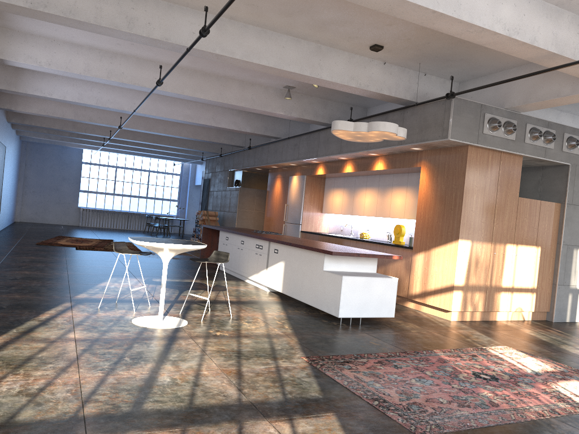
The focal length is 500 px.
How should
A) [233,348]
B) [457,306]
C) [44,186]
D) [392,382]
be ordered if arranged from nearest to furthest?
[392,382] < [233,348] < [457,306] < [44,186]

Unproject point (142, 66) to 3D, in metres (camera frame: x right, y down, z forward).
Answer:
(-3.07, -2.93, 9.11)

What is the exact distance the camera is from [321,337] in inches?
230

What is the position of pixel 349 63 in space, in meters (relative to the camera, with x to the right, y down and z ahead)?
(0.59, -2.53, 7.71)

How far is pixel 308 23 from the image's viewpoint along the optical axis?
671cm

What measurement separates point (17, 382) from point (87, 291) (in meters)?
3.89

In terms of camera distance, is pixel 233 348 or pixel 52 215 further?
pixel 52 215

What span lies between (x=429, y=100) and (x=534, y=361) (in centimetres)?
404

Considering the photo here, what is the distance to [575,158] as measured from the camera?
8.58 meters

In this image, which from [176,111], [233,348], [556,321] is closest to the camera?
[233,348]

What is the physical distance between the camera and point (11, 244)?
490 inches

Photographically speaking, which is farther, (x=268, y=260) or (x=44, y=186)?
(x=44, y=186)

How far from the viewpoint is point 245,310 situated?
6.98 meters

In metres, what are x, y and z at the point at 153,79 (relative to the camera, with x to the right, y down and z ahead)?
(-2.90, -2.73, 9.21)

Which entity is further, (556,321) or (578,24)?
(556,321)

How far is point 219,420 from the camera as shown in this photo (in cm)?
325

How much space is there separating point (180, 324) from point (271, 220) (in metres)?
8.71

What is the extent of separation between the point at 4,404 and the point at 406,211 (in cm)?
772

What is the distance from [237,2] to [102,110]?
9329mm

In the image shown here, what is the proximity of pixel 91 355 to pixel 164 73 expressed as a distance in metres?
6.40

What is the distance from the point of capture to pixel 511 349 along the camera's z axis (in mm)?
6073

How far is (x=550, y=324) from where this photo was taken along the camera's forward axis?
830cm

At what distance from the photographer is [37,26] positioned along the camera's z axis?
7890mm
